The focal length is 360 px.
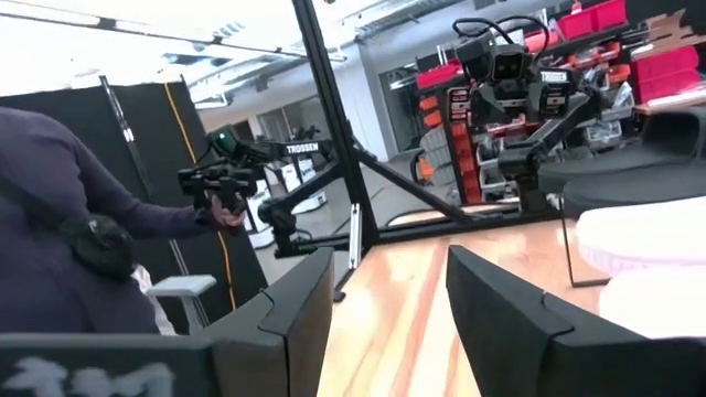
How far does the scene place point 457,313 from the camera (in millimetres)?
96

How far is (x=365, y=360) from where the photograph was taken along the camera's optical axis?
0.459m

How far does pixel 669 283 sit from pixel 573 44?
2119 mm

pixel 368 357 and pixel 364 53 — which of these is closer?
pixel 368 357

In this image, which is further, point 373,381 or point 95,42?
point 95,42

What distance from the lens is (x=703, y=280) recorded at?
0.161 meters

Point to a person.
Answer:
[63,246]

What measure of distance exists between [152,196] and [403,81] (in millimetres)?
3533

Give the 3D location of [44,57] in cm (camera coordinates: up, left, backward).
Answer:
(117.4, 254.4, -288.7)

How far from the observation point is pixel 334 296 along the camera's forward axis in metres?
0.649

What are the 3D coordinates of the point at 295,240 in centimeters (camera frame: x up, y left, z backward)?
(-10.4, 15.4, -92.4)

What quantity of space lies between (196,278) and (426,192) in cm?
84.6

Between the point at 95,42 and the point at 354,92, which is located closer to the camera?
the point at 95,42

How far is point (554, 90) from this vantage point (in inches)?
21.58

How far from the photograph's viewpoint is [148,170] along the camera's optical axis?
2.256 metres

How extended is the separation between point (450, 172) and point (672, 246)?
257.5 cm

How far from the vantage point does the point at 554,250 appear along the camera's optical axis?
1.904 ft

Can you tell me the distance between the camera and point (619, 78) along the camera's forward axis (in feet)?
5.906
